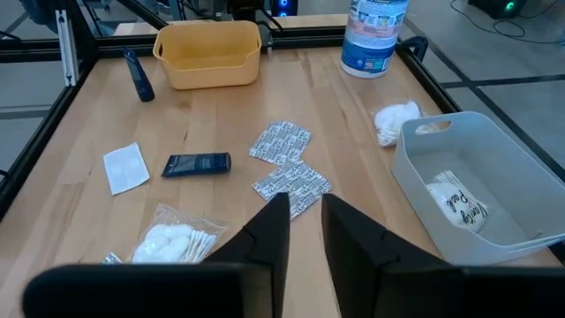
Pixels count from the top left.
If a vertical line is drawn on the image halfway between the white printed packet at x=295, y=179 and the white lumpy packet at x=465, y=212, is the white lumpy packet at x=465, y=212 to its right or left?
Right.
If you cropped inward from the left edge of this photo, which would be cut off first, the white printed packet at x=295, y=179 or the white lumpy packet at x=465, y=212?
The white printed packet.
